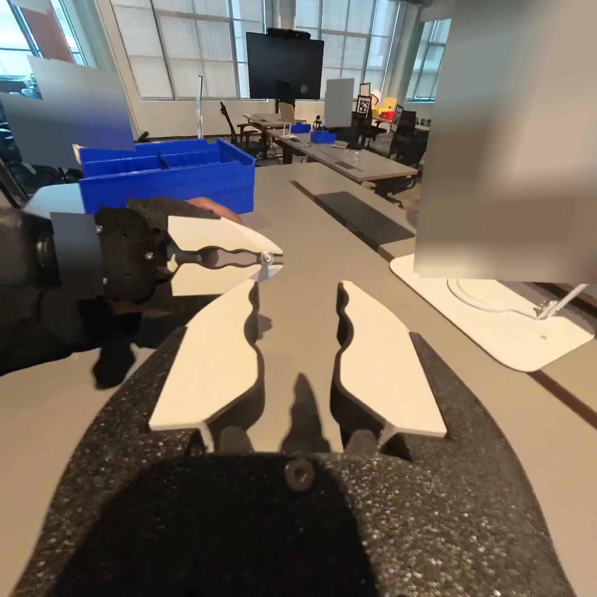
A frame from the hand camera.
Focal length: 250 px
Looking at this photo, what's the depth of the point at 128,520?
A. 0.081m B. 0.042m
B
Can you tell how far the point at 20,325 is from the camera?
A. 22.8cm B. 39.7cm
A
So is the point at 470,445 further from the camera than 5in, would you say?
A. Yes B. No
B
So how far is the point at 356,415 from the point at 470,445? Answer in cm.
2.6cm
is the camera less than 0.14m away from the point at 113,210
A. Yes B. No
B
